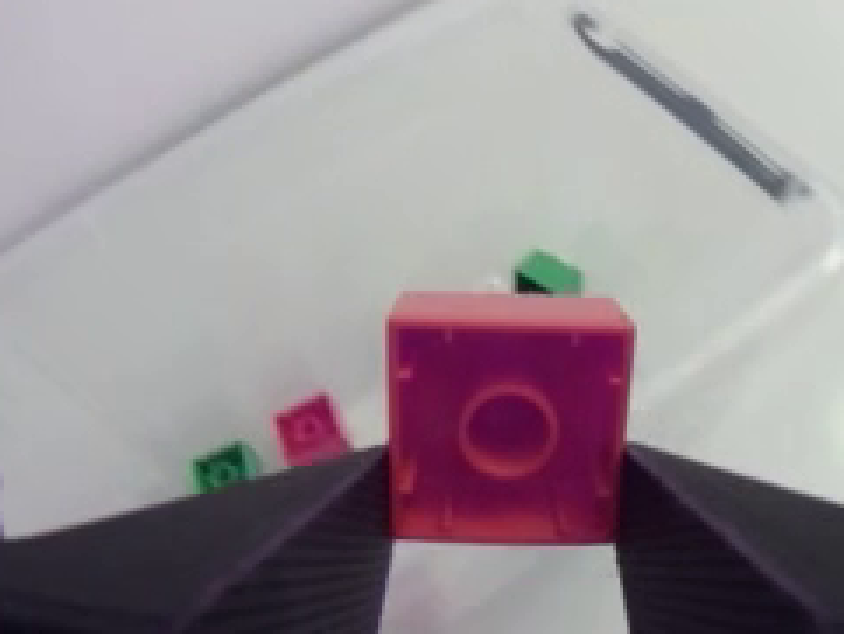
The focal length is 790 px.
Q1. i wonder if the red brick at (509, 411) is wider than 60 millimetres
A1. no

Q2. Find the depth of the red brick at (509, 411). No need to be exact.
A2. around 99 millimetres

